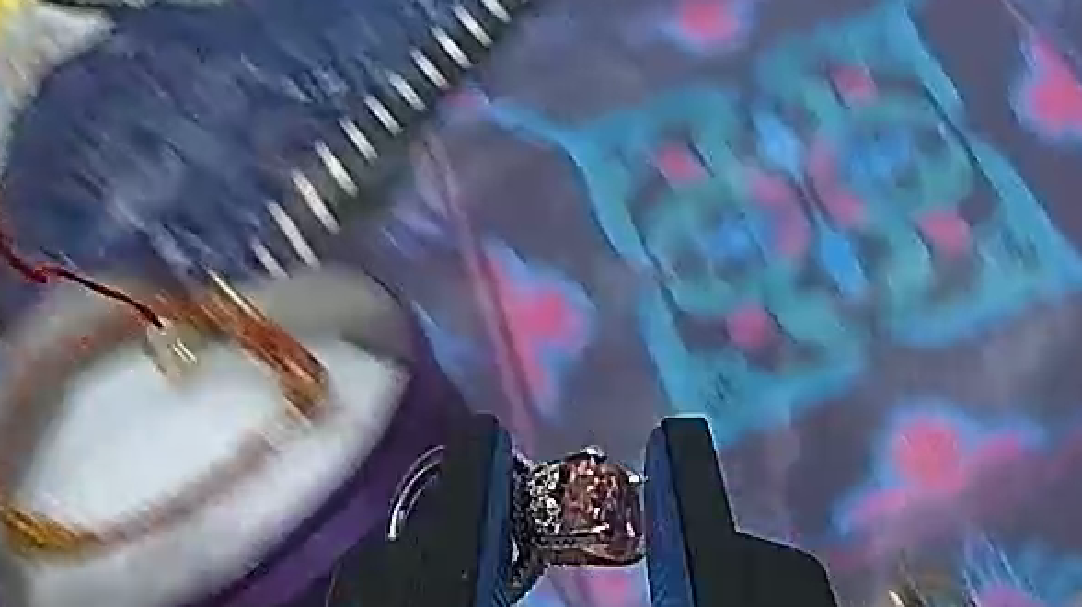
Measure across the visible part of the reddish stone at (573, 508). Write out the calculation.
Real size ~ 1.4 cm
Edges: (570, 454), (577, 568)
Size in the image = sqrt((577 - 570)**2 + (568 - 454)**2) = 114 px
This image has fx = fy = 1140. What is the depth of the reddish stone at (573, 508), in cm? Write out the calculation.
Distance = focal length * real size / size in the image = 1140 * 1.4 / 114 = 14.0 cm
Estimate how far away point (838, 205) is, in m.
0.239
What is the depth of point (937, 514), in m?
0.199
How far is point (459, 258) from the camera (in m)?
0.262
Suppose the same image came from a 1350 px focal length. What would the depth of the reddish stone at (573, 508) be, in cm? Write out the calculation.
Distance = focal length * real size / size in the image = 1350 * 1.4 / 114 = 16.6 cm
